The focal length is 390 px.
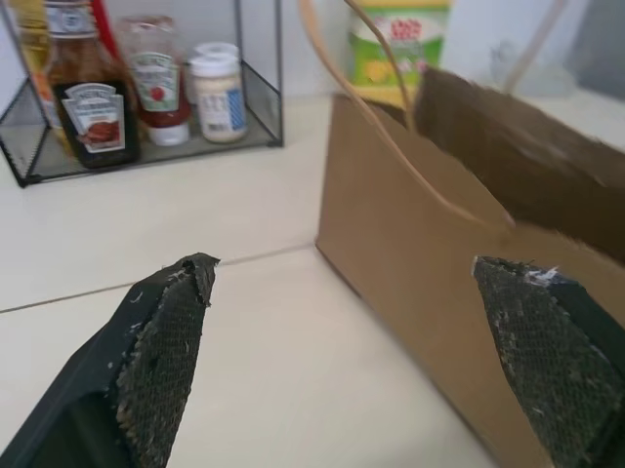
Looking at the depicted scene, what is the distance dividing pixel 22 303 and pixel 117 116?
0.229m

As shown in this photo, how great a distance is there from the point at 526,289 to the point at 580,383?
0.067ft

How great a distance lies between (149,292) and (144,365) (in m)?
0.016

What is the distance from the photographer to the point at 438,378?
0.230 metres

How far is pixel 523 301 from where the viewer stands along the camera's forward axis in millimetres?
80

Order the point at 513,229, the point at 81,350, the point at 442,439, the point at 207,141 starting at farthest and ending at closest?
1. the point at 207,141
2. the point at 442,439
3. the point at 513,229
4. the point at 81,350

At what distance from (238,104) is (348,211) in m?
0.287

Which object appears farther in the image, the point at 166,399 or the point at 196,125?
the point at 196,125

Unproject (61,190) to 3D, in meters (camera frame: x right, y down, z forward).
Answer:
(-0.274, -0.049, 0.411)

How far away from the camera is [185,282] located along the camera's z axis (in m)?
0.083

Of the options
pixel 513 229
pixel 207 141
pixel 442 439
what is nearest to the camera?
pixel 513 229

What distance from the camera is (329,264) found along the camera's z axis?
321 mm

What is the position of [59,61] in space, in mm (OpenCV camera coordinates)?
(-255, -174, 378)

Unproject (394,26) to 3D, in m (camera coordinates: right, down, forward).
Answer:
(0.113, -0.298, 0.543)

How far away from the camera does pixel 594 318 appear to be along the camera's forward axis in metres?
0.066

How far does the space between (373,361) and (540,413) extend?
181 millimetres

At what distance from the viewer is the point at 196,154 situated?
0.478m

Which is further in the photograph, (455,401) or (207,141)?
(207,141)

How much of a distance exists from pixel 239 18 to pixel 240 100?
0.178 meters

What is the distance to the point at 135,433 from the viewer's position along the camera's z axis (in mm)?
61

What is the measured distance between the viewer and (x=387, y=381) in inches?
9.39

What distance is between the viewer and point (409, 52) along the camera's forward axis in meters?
0.569
